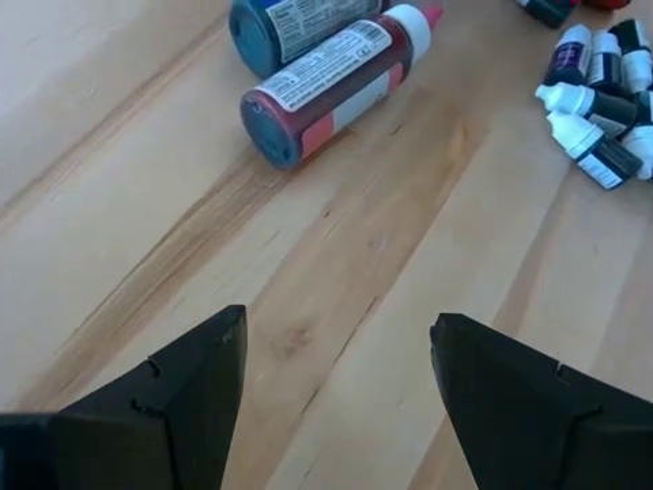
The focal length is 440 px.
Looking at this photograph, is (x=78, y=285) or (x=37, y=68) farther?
(x=37, y=68)

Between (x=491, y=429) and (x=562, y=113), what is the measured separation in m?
0.202

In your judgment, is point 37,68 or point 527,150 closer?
point 37,68

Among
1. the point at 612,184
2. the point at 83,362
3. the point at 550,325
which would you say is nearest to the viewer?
the point at 83,362

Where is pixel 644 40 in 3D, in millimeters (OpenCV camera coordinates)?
(174, -113, 251)

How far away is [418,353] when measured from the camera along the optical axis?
0.586 ft

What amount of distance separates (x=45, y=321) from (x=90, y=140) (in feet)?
0.253

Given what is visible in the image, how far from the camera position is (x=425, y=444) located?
0.167 metres

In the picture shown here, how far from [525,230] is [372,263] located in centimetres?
7.8

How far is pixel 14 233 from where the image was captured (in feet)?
0.527

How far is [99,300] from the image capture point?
15.9cm

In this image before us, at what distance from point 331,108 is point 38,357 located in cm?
14.3

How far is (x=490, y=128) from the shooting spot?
0.748 ft

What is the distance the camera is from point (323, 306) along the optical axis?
17.7 cm

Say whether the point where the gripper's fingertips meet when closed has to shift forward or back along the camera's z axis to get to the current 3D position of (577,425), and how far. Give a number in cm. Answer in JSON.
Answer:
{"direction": "back", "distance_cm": 4.9}

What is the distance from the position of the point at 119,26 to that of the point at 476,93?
18.2cm

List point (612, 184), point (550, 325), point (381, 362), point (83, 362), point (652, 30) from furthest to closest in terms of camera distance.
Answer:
point (652, 30) > point (612, 184) > point (550, 325) > point (381, 362) > point (83, 362)

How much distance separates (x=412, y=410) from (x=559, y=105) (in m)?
0.171

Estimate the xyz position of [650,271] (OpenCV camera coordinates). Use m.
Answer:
(0.154, 0.013, 0.217)

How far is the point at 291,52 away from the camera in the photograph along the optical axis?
0.193 meters

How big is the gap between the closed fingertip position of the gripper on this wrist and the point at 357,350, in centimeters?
6.8

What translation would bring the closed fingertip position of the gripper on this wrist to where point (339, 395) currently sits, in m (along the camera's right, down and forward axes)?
(0.001, 0.037, 0.056)

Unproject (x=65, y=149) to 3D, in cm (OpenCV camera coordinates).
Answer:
(-10.9, -4.0, 17.7)

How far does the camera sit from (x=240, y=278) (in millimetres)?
174

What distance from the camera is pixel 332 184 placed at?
19.8 cm

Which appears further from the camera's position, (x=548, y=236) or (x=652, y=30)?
(x=652, y=30)

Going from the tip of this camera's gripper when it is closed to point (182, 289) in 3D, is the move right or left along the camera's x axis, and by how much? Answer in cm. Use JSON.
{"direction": "left", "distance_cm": 5.9}
